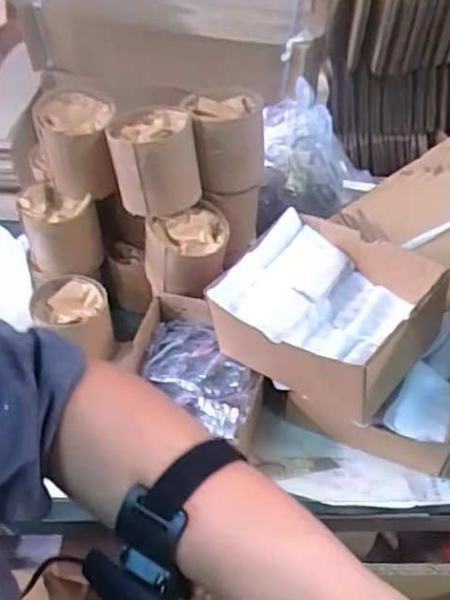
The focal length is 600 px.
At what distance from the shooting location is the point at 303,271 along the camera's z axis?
2.169ft

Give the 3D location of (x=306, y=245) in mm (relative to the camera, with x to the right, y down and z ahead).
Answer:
(88, -51, 671)

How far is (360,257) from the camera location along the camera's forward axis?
26.26 inches

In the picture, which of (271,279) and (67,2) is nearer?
(271,279)

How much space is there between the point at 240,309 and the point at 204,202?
0.177 m

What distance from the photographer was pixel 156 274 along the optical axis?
73.9 cm

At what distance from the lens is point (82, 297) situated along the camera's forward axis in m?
0.789

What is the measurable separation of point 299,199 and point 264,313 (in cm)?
27.8

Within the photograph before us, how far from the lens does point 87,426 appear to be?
30.8 cm

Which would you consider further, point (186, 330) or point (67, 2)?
point (67, 2)

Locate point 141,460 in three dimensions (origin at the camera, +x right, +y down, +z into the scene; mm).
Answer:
(-42, 82, 296)

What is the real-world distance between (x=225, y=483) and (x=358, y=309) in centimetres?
40.5

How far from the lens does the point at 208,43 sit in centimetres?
90.9

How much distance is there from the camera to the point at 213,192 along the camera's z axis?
76.9 cm

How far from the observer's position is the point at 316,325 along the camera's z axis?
25.09 inches

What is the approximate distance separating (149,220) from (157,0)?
348mm

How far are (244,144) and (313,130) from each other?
13.9 centimetres

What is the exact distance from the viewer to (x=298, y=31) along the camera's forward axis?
856 millimetres

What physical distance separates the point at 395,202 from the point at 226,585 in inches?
23.18

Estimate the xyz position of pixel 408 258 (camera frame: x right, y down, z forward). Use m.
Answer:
(0.189, -0.035, 0.636)
